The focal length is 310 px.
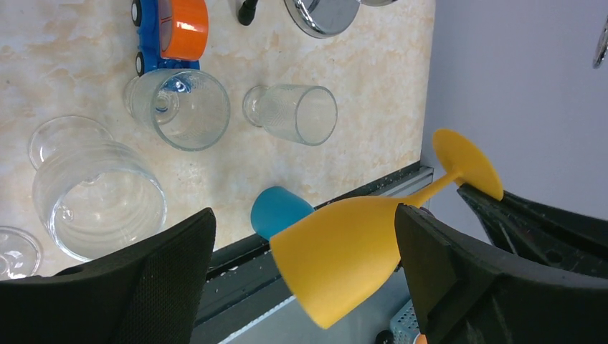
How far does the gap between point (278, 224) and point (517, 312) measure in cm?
37.8

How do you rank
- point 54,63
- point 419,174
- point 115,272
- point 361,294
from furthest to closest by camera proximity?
point 419,174 → point 54,63 → point 361,294 → point 115,272

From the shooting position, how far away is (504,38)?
641 millimetres

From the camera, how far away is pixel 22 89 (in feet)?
0.871

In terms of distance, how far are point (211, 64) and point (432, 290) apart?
351mm

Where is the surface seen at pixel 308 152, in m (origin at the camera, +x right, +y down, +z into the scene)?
(-0.001, -0.033, 0.514)

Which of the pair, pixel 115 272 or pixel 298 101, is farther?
pixel 298 101

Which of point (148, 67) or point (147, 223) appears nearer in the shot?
point (147, 223)

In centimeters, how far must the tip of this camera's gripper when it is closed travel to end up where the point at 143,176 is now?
10.3

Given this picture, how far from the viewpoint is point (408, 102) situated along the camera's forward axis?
26.81 inches

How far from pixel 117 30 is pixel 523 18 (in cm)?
70.9

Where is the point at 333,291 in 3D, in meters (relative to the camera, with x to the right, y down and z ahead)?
(0.016, 0.082, 0.212)

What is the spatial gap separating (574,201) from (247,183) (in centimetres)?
65.1

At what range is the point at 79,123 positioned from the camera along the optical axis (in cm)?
29.7

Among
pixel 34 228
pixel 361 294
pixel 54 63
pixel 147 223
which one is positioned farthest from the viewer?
pixel 34 228

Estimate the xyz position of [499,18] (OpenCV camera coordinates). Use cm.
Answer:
(39.7, -32.1, 64.0)

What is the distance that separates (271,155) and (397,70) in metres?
0.335

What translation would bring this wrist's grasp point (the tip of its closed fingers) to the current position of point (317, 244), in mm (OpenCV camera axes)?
(6, 32, 71)

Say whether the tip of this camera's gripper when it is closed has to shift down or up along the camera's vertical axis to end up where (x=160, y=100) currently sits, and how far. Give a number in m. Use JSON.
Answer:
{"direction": "up", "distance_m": 0.095}

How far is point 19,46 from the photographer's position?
0.845 feet

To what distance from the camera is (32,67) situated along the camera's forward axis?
0.266 metres

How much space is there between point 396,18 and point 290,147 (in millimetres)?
331

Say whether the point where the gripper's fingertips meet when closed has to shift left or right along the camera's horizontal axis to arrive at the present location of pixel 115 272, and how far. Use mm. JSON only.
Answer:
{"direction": "left", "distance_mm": 45}

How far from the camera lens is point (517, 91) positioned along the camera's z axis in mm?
649

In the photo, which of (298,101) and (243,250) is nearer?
(298,101)

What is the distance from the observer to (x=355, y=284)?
0.707 feet

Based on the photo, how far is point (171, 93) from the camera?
330 mm
